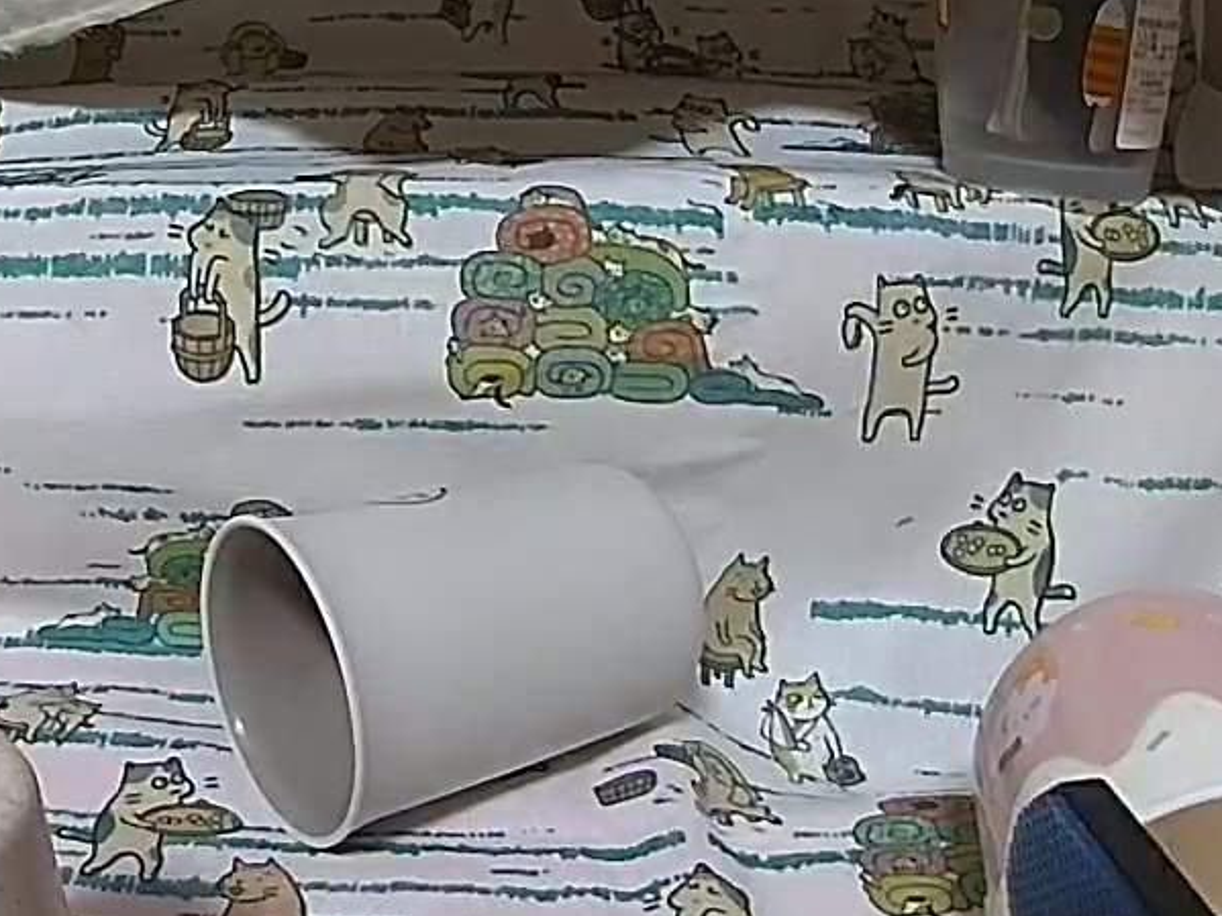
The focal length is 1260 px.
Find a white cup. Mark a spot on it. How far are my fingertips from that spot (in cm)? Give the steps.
Where the fingertips would meet: at (504, 767), depth: about 12.9 cm
White cup: at (396, 653), depth: about 26.8 cm
Forward = object depth - fingertip depth = 26.8 - 12.9 = 13.9 cm
Right of the fingertips: about -2.2 cm
Down from the fingertips: about 1.4 cm
Distance = sqrt(forward^2 + right^2 + down^2) = sqrt(13.9^2 + (-2.2)^2 + 1.4^2) = 14.1 cm
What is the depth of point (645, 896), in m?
0.27
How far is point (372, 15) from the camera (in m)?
0.49
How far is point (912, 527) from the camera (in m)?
0.38
